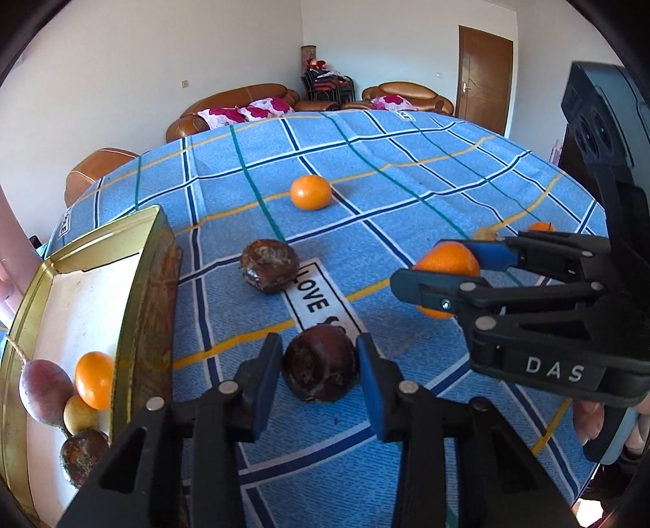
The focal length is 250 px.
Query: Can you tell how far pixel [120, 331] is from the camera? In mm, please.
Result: 91 mm
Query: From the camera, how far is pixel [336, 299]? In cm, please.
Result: 16.3 cm
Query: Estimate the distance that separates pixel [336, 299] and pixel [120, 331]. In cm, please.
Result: 13.0 cm
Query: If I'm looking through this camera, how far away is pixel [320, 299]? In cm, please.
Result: 16.4 cm
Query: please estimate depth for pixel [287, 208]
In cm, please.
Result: 24.7 cm
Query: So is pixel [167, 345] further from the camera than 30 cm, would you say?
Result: no
